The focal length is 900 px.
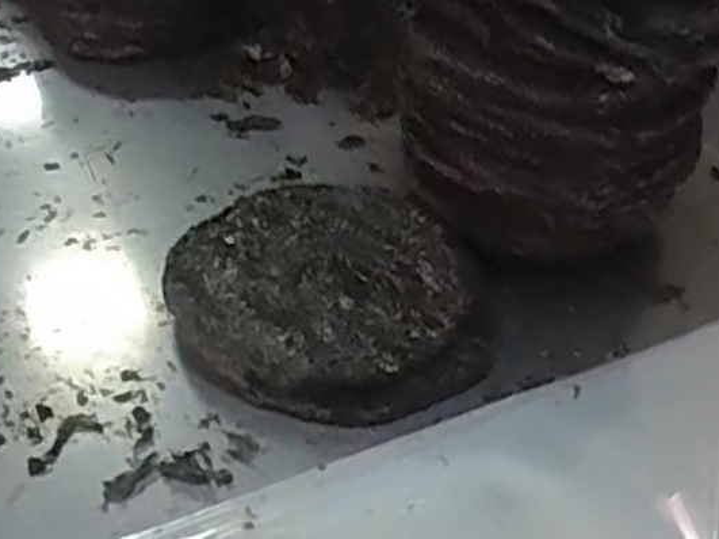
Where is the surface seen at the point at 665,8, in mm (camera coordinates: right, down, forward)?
(173, -148, 505)

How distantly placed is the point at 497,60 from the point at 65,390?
327 millimetres

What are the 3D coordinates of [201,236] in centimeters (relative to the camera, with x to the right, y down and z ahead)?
(-10.9, -2.3, 62.8)

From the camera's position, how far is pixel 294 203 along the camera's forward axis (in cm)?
66.5

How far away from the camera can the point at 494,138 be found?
0.59 meters

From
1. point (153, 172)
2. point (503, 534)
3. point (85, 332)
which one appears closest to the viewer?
point (503, 534)

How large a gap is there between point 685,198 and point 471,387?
1.023 feet

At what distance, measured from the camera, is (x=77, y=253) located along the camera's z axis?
65.1 cm

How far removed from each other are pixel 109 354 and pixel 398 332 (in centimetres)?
18.2

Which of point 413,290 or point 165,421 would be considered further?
point 413,290

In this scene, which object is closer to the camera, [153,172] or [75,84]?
[153,172]

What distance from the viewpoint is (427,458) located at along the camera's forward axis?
48.0cm

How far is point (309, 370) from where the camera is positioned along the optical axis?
533 millimetres

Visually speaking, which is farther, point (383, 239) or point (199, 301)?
point (383, 239)

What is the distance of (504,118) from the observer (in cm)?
56.9

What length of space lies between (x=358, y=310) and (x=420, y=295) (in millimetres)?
43

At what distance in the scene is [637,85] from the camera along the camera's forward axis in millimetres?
525

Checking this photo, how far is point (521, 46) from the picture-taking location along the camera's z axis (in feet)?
1.73

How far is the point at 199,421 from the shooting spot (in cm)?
53.1

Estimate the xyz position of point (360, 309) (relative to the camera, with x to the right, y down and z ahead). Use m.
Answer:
(0.001, 0.026, 0.580)

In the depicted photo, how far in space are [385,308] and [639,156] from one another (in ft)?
0.63

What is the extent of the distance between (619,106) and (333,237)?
0.21 m

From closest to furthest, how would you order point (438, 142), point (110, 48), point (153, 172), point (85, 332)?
1. point (85, 332)
2. point (438, 142)
3. point (153, 172)
4. point (110, 48)
